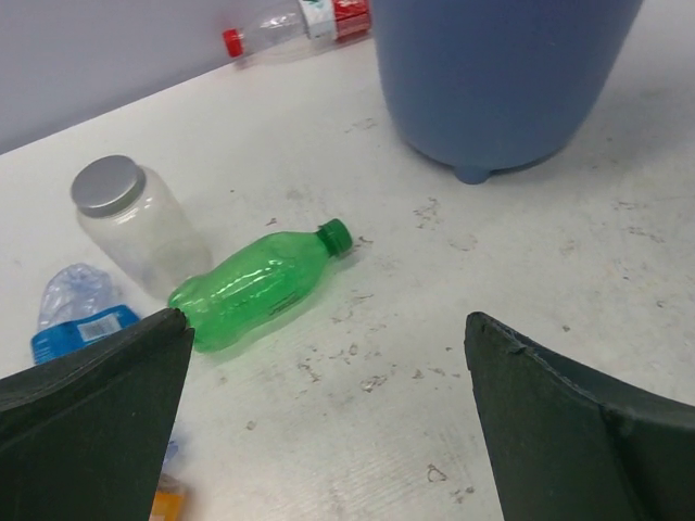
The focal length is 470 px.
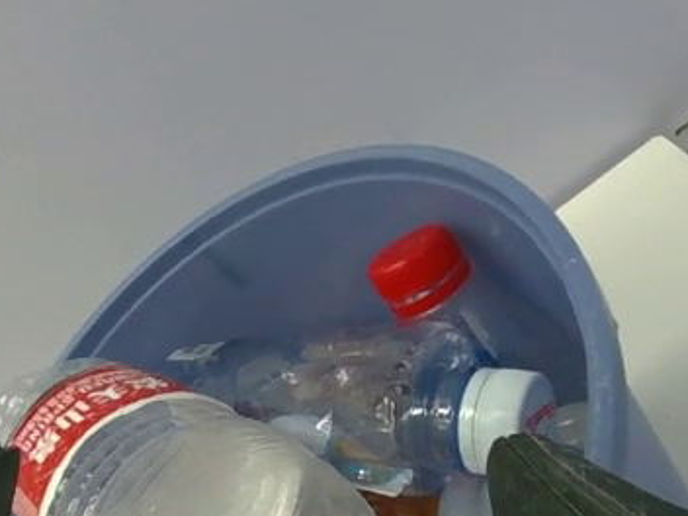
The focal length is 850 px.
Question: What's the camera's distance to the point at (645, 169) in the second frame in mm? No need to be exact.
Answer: 603 millimetres

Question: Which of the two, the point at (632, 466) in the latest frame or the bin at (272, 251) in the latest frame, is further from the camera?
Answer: the bin at (272, 251) in the latest frame

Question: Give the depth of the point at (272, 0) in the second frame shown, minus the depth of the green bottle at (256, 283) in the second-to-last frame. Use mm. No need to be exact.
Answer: 115 millimetres

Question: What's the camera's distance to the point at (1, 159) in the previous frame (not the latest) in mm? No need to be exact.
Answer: 572 millimetres

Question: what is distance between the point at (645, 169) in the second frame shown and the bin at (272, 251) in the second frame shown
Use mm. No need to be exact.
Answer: 355 millimetres

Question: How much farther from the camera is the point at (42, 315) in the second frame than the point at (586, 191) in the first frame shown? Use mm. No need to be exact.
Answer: 109 millimetres

